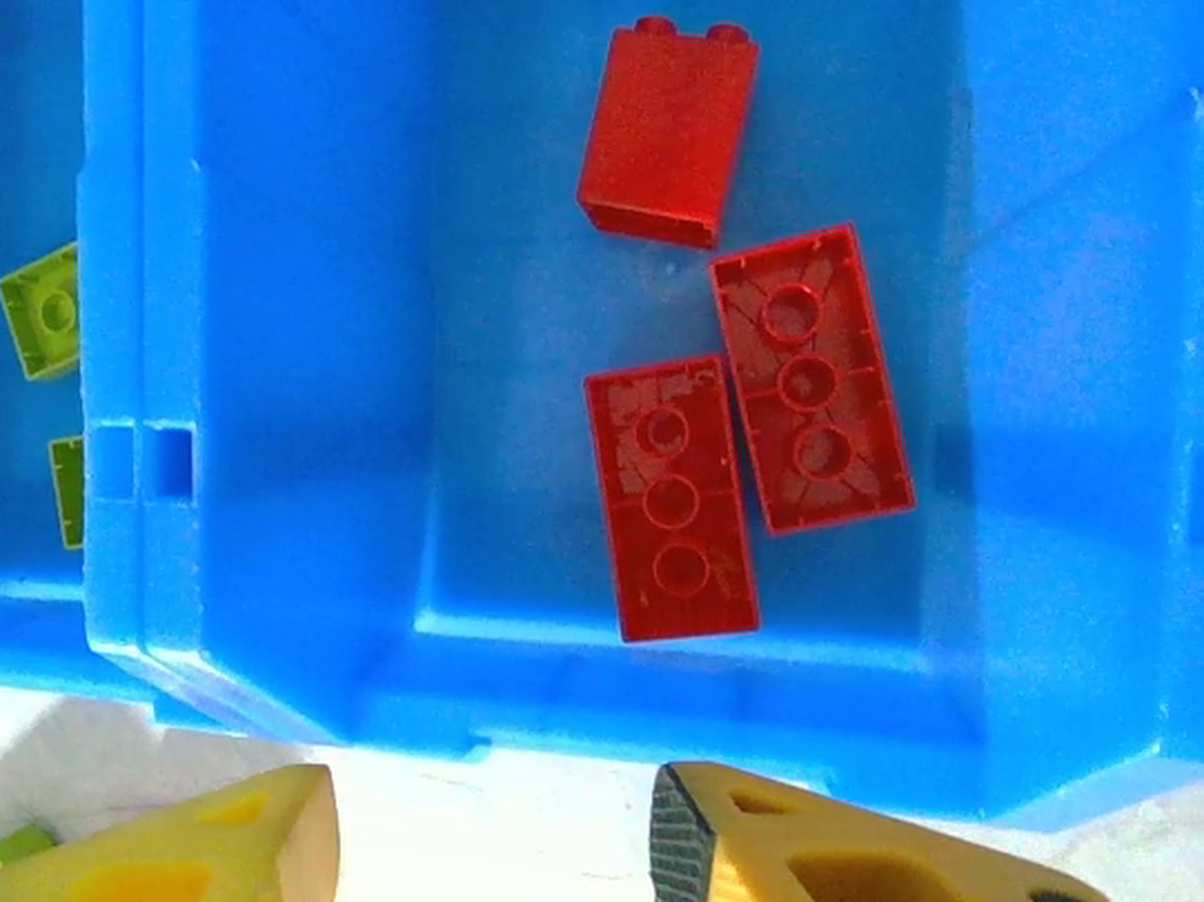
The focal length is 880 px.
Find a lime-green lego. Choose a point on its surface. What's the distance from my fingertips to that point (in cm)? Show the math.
Where the fingertips would meet: at (495, 812), depth ≈ 9.3 cm
Lime-green lego: at (38, 295), depth ≈ 26.1 cm
Ahead = object depth − fingertip depth = 26.1 − 9.3 = 16.8 cm
Right of the fingertips ≈ -13.4 cm
Down from the fingertips ≈ -9.1 cm
Total distance = √(ahead² + right² + down²) = √(16.8² + (-13.4)² + (-9.1)²) = 23.3 cm
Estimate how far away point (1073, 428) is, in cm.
13.1
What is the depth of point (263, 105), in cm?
15.1
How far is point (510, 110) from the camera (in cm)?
23.0
